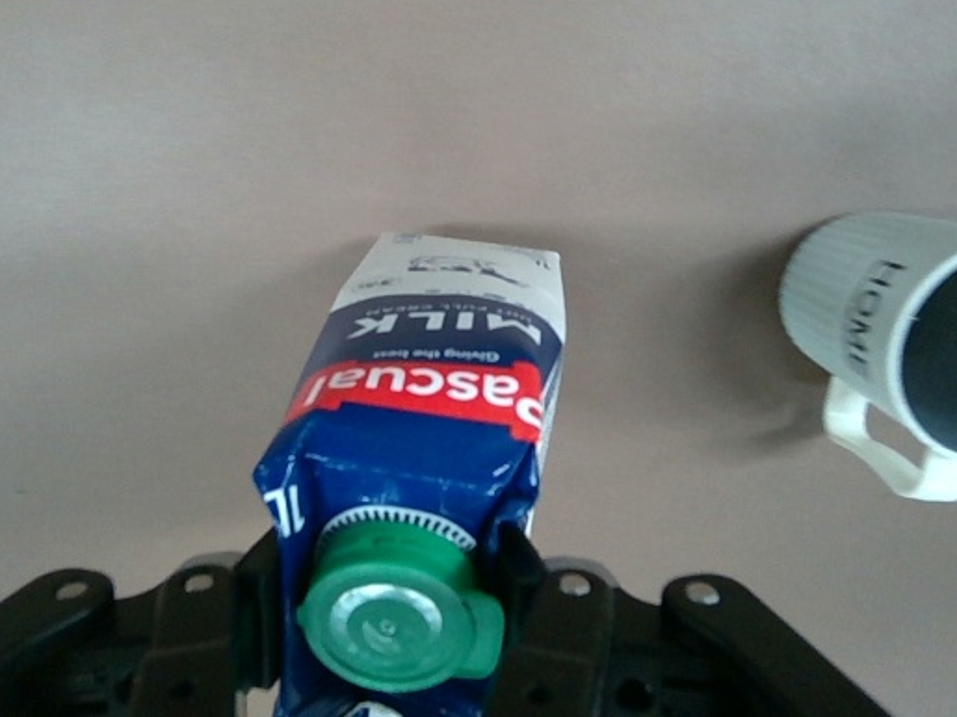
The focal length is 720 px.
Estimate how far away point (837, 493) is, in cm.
35.7
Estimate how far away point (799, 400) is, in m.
0.347
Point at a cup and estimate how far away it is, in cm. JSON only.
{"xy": [898, 309], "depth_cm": 24.5}
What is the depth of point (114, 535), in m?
0.371
